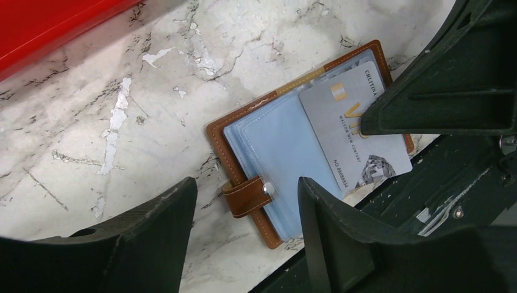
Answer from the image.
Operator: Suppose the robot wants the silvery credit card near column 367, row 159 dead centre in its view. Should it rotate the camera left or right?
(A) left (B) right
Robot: B
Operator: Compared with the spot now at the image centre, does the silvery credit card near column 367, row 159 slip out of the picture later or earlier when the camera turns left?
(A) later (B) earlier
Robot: B
